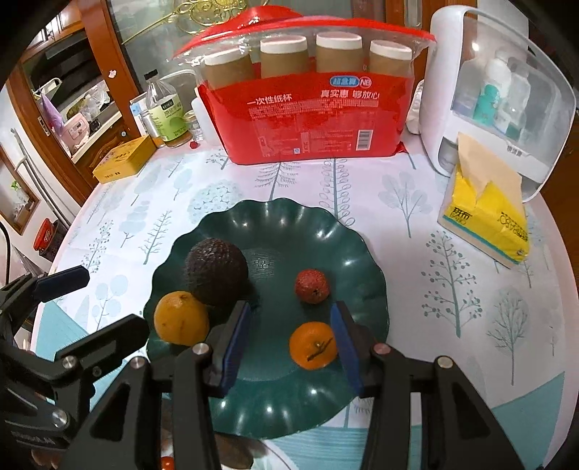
<question>Estimate the red lychee's real width, not how big it looks in the image. No need to be exact.</question>
<answer>3 cm.</answer>
<question>Can you measure the dark green scalloped plate at (290,405) to the dark avocado at (216,271)? No need to be exact.</question>
<answer>13 cm.</answer>
<question>how far away is the small mandarin from the camera in this shot
No need to be exact.</question>
<answer>15 cm.</answer>
